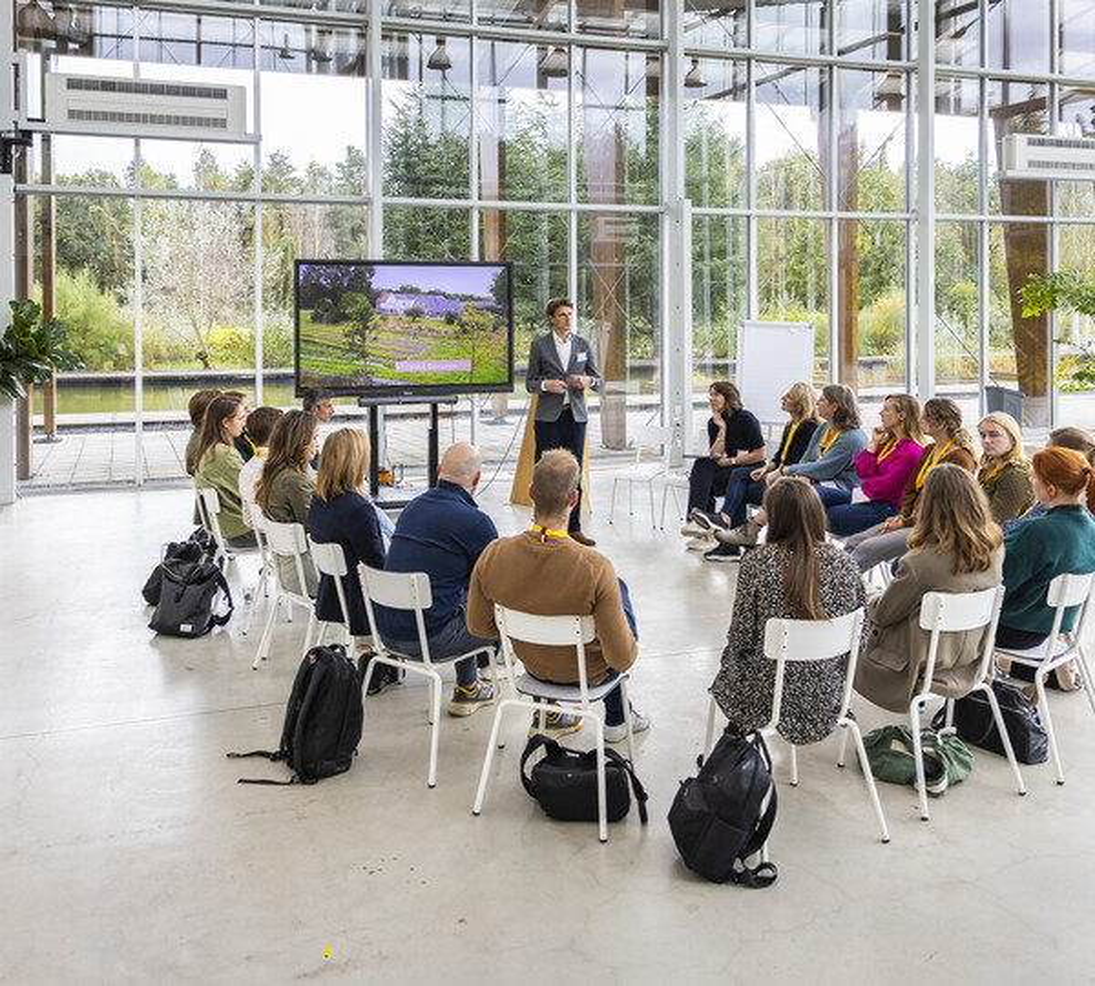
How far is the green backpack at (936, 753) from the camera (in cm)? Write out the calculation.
Edge pixels: (864, 745), (973, 762)
True span ≈ 39.3 cm
Span in the image = √((973 − 864)² + (762 − 745)²) = 110 px
Focal length ≈ 1150 px
Depth = focal length × true span / span in the image = 1150 × 39.3 / 110 = 410.9 cm
